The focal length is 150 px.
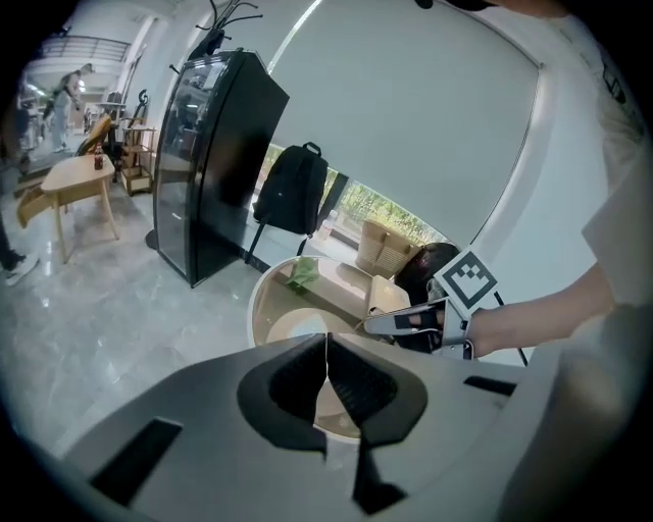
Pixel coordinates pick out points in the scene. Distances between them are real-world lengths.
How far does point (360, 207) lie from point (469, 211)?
74.5 cm

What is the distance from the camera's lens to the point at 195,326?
590 millimetres

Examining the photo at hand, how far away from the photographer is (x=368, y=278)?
0.732 meters

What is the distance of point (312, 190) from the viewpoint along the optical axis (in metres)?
0.870

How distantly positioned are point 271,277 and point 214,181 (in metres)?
0.530

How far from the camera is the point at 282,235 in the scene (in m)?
0.934

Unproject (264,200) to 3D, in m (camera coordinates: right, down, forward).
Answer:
(-0.350, -0.313, 0.801)

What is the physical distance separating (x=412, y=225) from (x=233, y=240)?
4.068 ft

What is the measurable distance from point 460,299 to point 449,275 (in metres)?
0.031

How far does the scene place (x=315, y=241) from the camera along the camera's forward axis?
3.058ft

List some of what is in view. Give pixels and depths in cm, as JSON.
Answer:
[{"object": "dark tall cabinet", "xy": [209, 164], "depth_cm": 48.3}]

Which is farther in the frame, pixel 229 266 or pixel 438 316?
pixel 229 266

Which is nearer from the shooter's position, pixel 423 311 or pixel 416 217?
pixel 423 311

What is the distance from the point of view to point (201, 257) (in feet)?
2.321

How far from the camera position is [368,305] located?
520mm

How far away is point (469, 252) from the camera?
0.155 m

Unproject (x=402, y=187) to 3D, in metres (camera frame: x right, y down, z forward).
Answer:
(0.458, -0.426, 0.851)

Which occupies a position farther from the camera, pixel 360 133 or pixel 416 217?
pixel 416 217
